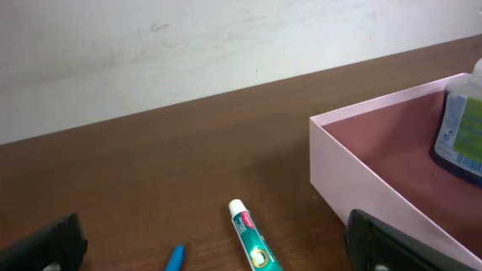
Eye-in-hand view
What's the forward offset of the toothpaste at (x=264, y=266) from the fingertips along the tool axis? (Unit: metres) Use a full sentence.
In the pointing direction, the distance still to close between the jaws and the toothpaste at (x=264, y=266) is 0.089 metres.

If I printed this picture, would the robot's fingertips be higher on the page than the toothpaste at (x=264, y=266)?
Yes.

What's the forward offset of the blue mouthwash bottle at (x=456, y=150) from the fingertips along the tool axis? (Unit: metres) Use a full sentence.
In the pointing direction, the distance still to close between the jaws and the blue mouthwash bottle at (x=456, y=150) is 0.176 metres.

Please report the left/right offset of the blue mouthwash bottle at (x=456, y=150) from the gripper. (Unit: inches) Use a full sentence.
Measured sideways from the fingers, the position of the blue mouthwash bottle at (x=456, y=150) is 10.0 inches to the right.

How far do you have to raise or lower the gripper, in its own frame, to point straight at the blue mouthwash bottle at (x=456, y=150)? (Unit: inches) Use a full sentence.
The gripper's vertical error to the blue mouthwash bottle at (x=456, y=150), expressed in its own frame, is 2.8 inches down.

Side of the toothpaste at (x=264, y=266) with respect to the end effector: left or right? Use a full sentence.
To grasp the toothpaste at (x=264, y=266), the jaws have to slide right.

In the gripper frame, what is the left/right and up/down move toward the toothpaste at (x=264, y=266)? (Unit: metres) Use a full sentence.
The alignment correction needed for the toothpaste at (x=264, y=266) in the gripper's frame is 0.042 metres to the right and 0.138 metres down.

